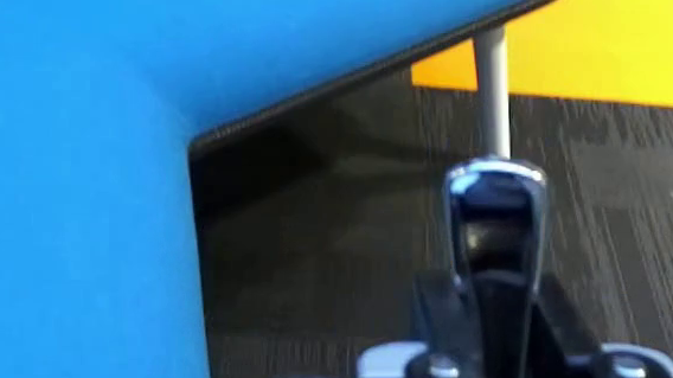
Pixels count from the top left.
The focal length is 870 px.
(1) how far between the shiny metal spoon located at (x=495, y=184) and the blue sofa located at (x=57, y=340)
In mm, please. Leave out the unit.
Solution: 444
(2) The shiny metal spoon located at (x=495, y=184) is how far from the camera, in mm? Leave out the unit.
Solution: 157
(3) State how much farther from the camera point (x=254, y=237) is than the blue sofa located at (x=57, y=340). In mm, please. Leave out the unit.
Solution: 719
(4) How far does the camera sit from point (x=552, y=36), in mm? Leave out the unit.
Solution: 1782
(5) farther from camera: point (x=659, y=260) than point (x=287, y=36)? Yes or no?
Solution: Yes.
